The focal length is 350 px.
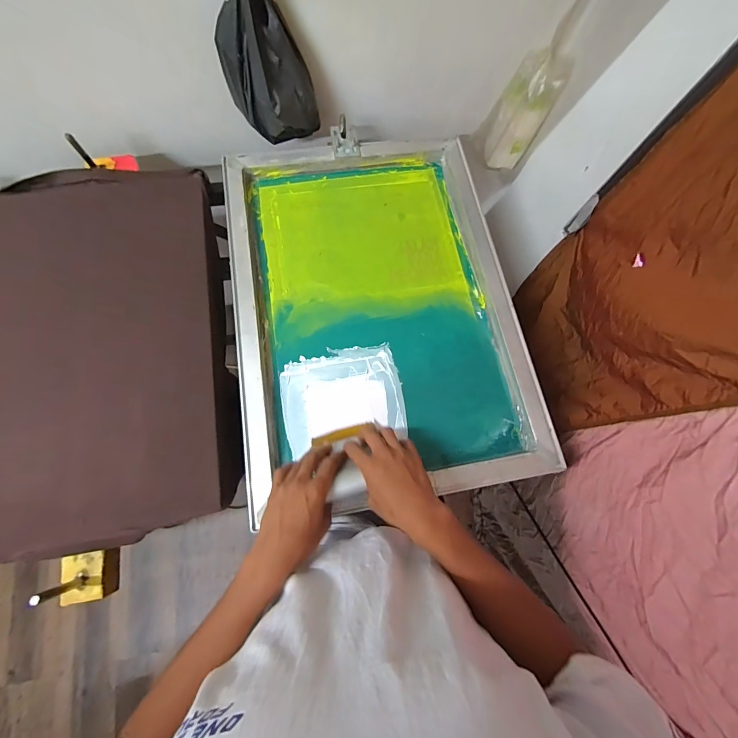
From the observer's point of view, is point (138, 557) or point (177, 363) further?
point (138, 557)

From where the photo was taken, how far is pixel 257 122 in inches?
25.39

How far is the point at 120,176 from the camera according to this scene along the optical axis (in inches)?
27.48

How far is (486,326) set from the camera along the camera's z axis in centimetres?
61.6

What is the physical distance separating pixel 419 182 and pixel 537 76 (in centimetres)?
32.0

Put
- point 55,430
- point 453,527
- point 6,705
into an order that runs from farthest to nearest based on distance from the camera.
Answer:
point 6,705, point 55,430, point 453,527

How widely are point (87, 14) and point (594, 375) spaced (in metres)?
1.089

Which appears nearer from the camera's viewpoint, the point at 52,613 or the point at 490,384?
the point at 490,384

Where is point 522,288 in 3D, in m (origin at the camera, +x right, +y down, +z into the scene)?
(0.412, -0.215, 0.938)

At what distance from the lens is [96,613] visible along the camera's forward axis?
1174 mm

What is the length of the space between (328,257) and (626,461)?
0.604 meters

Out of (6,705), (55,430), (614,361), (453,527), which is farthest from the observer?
(6,705)

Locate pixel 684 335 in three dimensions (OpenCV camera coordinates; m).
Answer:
(0.424, -0.045, 0.471)

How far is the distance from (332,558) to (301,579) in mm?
44

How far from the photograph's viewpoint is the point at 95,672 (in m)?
1.146

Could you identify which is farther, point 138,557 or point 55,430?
point 138,557

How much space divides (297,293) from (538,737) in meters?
0.583

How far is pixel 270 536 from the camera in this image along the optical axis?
0.377 m

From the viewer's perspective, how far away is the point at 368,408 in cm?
56.4

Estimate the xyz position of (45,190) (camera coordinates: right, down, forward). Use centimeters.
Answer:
(-61.3, -33.9, 66.4)

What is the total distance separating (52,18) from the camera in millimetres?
571

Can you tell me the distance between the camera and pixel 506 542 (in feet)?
3.278

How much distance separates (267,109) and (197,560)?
1364mm
